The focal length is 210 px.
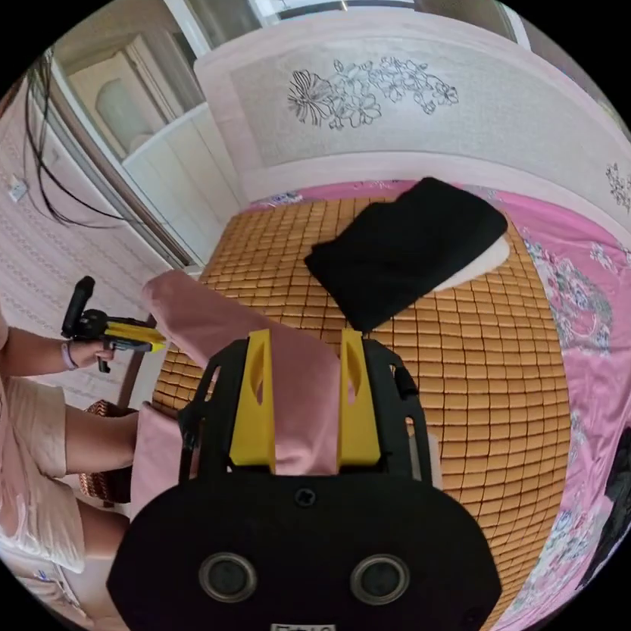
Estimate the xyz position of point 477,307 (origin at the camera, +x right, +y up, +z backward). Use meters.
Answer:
(0.335, 0.022, -0.365)

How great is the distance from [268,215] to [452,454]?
2.613ft

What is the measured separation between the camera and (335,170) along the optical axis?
0.63 metres

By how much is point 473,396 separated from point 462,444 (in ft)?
0.27

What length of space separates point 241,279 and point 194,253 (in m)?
1.28

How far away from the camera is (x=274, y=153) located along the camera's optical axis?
23.88 inches

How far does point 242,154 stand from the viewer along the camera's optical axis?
0.62m

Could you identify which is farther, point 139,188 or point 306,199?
point 139,188

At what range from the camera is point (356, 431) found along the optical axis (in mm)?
64

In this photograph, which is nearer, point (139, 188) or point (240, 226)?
point (240, 226)

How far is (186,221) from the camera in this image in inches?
46.40

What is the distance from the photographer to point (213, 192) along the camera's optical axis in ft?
3.18

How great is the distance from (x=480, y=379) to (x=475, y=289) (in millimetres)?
198

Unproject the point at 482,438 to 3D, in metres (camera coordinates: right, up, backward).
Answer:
(0.282, -0.197, -0.248)

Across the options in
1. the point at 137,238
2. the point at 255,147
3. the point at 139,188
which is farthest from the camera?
the point at 137,238

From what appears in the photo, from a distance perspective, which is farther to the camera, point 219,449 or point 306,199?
point 306,199

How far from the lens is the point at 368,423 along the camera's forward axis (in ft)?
0.22

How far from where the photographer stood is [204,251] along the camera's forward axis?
4.719 feet

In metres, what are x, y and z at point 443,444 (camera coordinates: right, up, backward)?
(0.208, -0.201, -0.264)

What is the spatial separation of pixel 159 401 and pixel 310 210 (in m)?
0.68

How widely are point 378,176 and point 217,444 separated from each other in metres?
0.80

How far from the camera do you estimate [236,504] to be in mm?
37

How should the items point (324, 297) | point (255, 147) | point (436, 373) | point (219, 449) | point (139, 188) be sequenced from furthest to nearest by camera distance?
point (139, 188) > point (255, 147) > point (324, 297) > point (436, 373) > point (219, 449)
